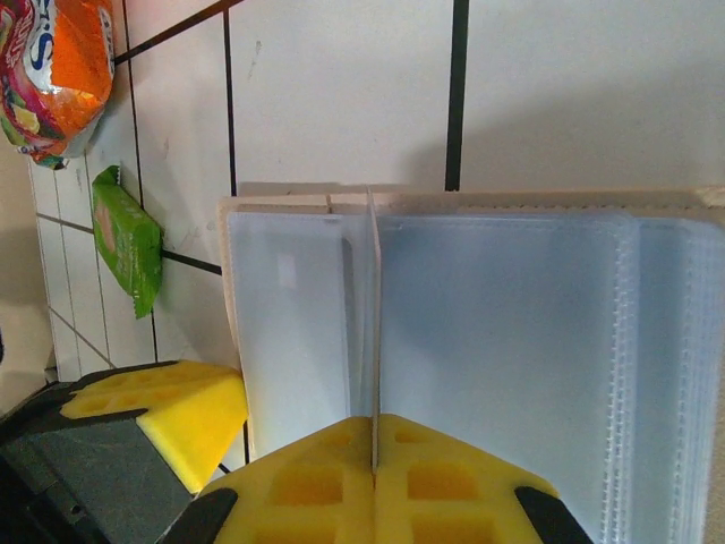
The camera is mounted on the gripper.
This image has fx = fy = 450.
Of the point at (663, 328) and the point at (485, 137), the lower depth value goes to the point at (663, 328).
Measured from the camera, the point at (214, 308) is 19.9 centimetres away.
The distance between the lens and the point at (662, 43) is 7.2 centimetres.
Along the camera's viewing axis, the point at (407, 161) is 11.2 centimetres out.
For the point at (284, 34) versus the point at (522, 479), the deeper object is the point at (284, 34).
The estimated distance from the point at (284, 34) to the point at (485, 137) is 8.0 centimetres.
The estimated distance from the point at (662, 43) to the point at (522, 479) is 7.2 centimetres.
